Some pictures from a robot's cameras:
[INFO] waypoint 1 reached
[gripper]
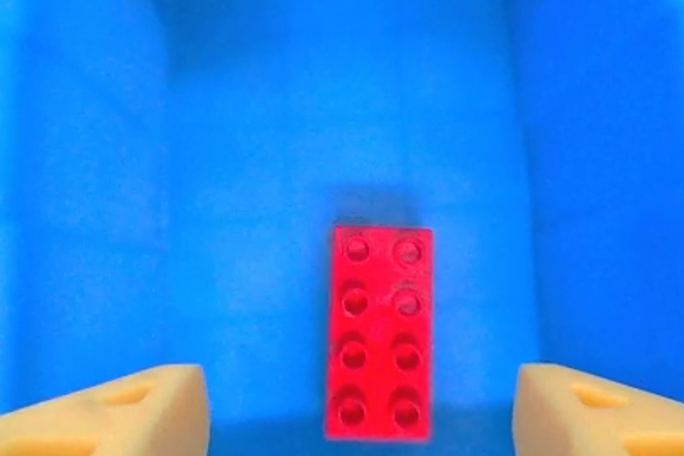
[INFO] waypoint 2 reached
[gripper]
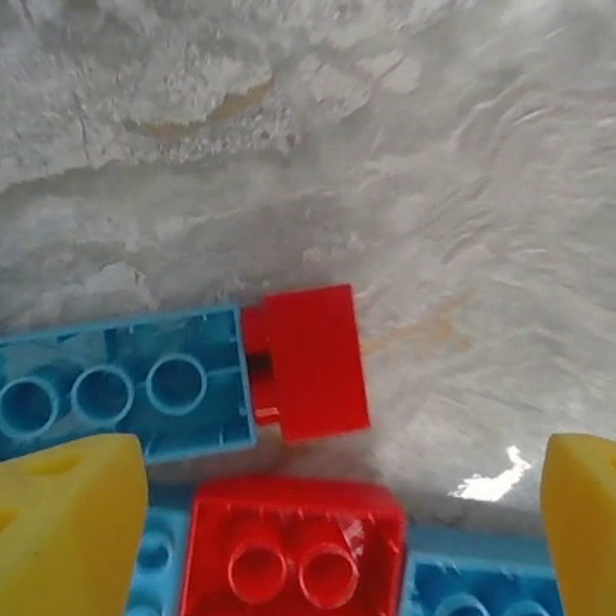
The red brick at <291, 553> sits seven centimetres from the gripper's fingertips.
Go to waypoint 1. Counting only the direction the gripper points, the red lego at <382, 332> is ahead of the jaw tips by nine centimetres.
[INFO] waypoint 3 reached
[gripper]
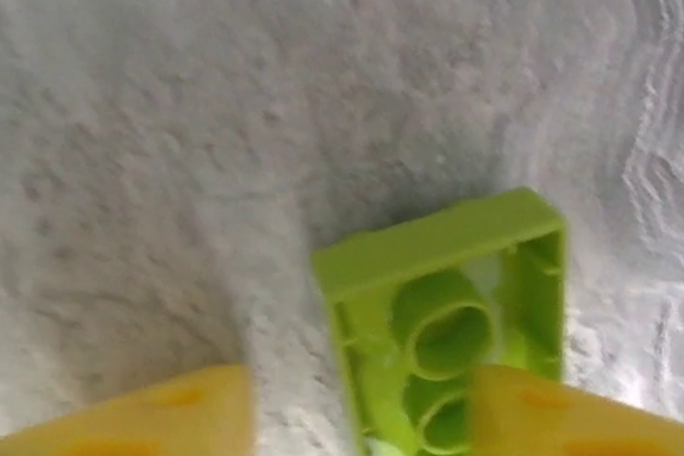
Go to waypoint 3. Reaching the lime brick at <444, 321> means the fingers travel one centimetre right, one centimetre up and zero centimetres forward.
